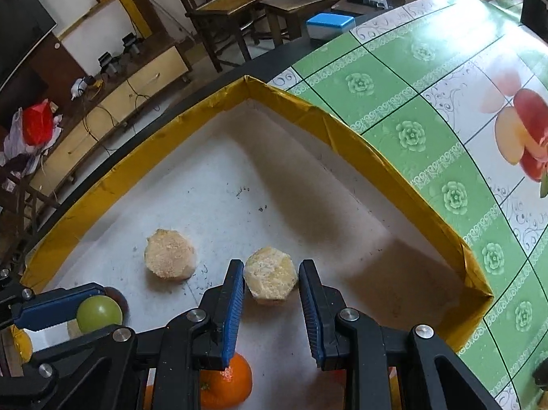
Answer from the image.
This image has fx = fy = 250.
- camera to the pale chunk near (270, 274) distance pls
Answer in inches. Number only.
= 4
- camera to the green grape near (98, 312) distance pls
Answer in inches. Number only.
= 4
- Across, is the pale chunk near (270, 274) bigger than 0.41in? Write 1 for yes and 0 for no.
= 1
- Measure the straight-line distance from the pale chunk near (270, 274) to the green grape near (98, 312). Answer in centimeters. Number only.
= 9
